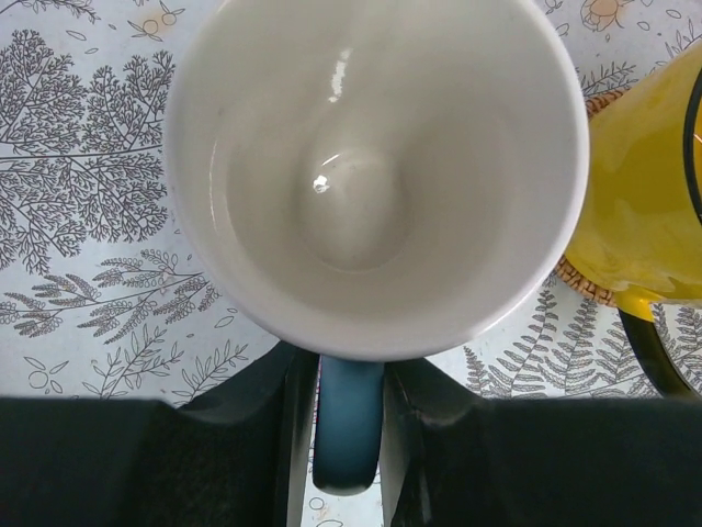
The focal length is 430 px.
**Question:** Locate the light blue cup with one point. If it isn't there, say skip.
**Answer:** <362, 165>

